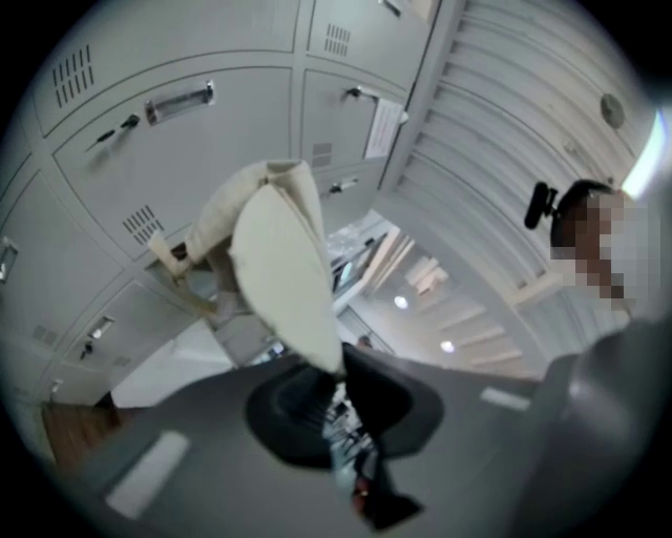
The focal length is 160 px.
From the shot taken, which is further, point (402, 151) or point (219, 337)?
point (402, 151)

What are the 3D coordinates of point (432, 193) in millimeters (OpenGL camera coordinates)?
(960, 766, -1401)

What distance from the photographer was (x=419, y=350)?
5328 mm

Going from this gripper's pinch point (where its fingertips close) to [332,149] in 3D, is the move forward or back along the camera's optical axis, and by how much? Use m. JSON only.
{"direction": "forward", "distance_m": 0.276}

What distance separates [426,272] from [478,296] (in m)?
3.45

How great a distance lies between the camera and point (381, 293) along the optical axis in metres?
6.20

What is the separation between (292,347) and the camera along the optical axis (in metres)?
0.07

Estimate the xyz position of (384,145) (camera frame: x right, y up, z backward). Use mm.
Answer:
(180, 480, -514)

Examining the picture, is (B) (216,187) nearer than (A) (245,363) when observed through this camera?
Yes

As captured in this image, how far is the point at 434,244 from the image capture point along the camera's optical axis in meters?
1.43

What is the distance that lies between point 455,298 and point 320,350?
553.1 cm

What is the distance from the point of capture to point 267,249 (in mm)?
72

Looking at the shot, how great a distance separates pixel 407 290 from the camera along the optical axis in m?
5.34

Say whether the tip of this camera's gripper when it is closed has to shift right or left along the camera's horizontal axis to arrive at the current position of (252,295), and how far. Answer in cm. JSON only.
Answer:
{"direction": "left", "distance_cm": 4.6}

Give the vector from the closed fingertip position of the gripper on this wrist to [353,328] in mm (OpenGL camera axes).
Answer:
(529, -2142, -5428)

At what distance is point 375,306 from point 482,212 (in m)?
5.27

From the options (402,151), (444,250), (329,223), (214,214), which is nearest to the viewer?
(214,214)

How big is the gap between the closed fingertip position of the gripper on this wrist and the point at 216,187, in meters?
0.36

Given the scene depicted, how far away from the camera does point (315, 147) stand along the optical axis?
13.65 inches

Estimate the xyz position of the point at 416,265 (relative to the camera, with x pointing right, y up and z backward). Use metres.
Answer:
(2.418, 0.092, -4.631)

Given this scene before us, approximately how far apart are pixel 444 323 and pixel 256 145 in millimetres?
6532

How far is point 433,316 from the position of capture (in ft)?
17.13

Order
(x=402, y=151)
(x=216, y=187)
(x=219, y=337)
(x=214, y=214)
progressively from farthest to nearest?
(x=402, y=151), (x=219, y=337), (x=216, y=187), (x=214, y=214)

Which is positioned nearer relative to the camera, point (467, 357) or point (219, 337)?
point (219, 337)

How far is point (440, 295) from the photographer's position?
4.52 meters

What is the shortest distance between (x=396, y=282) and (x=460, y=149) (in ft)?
16.21

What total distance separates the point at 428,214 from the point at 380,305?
500.5 cm
